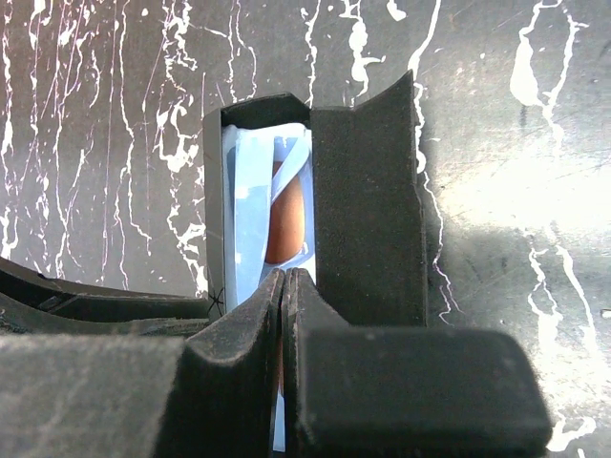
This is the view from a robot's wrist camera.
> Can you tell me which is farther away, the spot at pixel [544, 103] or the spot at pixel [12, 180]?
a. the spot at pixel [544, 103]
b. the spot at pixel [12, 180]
b
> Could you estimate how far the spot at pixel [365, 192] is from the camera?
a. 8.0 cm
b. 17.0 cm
b
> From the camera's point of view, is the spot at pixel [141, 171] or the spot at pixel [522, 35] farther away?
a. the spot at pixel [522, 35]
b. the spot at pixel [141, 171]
b
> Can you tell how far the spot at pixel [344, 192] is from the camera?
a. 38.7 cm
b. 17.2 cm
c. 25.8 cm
b
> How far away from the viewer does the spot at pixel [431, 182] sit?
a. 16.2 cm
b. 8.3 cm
a
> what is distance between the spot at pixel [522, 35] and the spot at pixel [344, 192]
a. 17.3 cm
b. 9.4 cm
b
